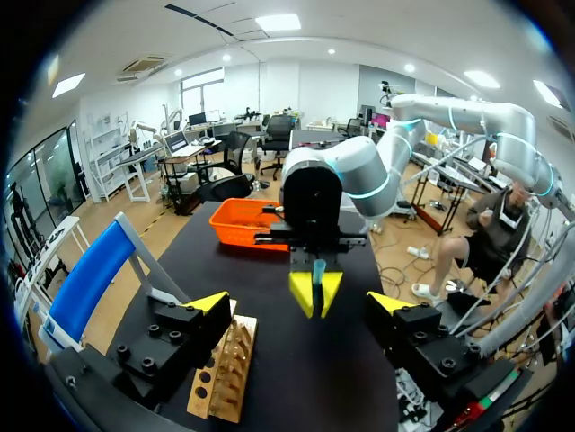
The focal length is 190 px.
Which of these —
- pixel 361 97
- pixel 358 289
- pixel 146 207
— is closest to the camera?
pixel 358 289

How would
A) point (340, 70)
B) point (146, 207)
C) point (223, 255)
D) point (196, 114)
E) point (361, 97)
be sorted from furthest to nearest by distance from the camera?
1. point (196, 114)
2. point (361, 97)
3. point (340, 70)
4. point (146, 207)
5. point (223, 255)

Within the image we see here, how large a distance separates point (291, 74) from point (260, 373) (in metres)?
5.421

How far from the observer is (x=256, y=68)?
148.40 inches

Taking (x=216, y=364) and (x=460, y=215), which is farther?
(x=460, y=215)

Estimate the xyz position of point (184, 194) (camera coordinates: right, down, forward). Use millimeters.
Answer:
(-1596, -432, 2352)

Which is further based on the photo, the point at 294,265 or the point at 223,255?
the point at 223,255

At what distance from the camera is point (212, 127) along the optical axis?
14.313 ft

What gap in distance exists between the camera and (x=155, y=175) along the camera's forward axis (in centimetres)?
325.7

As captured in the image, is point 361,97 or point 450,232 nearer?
point 450,232

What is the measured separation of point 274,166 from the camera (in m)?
3.060

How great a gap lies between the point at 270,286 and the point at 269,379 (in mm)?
236

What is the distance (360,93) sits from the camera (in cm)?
394.7

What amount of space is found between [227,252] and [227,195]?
95.6 cm

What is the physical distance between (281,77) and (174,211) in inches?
164.40

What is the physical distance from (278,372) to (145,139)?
16.696ft

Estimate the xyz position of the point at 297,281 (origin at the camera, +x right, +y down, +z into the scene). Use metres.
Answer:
(0.001, 0.052, 0.173)

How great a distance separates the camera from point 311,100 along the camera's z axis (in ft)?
13.747

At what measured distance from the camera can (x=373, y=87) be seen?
3803 mm

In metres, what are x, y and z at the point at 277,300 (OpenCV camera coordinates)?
(-0.048, 0.180, 0.434)

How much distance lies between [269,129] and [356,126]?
2413 mm

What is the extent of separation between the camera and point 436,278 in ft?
3.749

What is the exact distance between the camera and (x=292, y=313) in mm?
405
